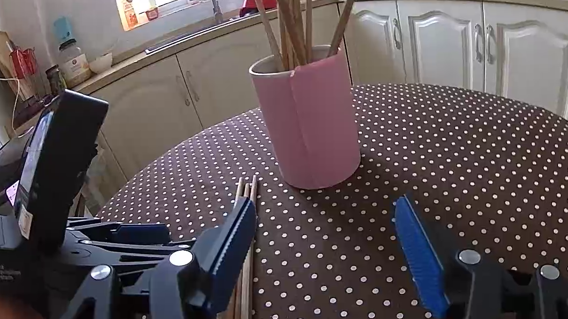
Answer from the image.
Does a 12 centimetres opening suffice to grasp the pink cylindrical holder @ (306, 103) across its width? Yep.
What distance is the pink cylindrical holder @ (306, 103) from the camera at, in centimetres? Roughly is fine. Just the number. 24
